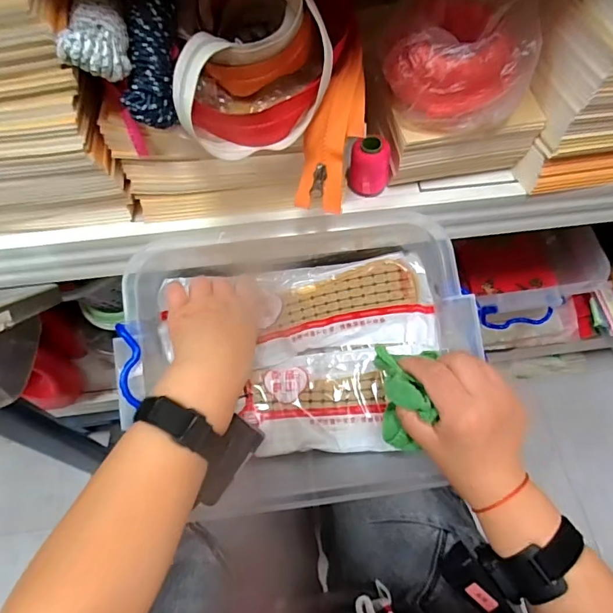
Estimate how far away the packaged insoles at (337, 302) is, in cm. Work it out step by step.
Opposite edges: (259, 340), (436, 325)
True span ≈ 18.7 cm
Apparent span = √((436 − 259)² + (340 − 325)²) = 178 px
Focal length ≈ 450 px
Distance = focal length × true span / apparent span = 450 × 18.7 / 178 = 47.3 cm
